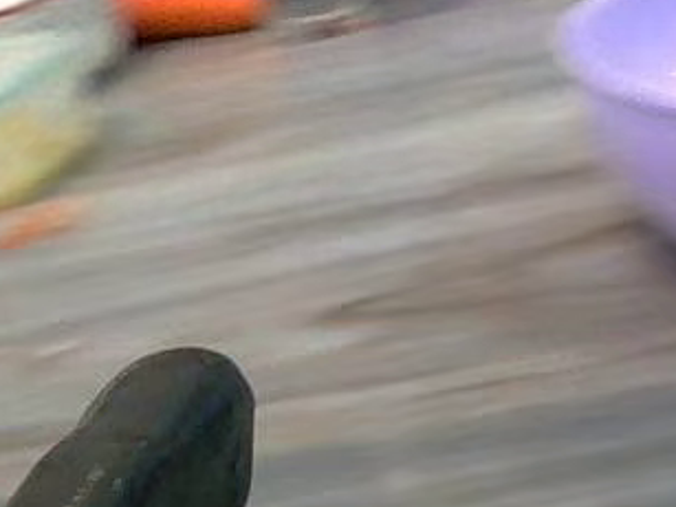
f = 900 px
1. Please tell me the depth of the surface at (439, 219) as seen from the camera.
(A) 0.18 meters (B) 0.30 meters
B
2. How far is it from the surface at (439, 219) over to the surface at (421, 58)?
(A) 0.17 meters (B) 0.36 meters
A
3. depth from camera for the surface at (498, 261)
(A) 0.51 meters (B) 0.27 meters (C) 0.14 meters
B
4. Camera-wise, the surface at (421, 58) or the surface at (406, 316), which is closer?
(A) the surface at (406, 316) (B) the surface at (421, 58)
A
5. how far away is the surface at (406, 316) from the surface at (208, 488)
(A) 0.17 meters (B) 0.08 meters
A
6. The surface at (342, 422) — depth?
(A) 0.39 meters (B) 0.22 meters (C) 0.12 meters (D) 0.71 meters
B
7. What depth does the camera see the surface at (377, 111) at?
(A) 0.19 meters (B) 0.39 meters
B
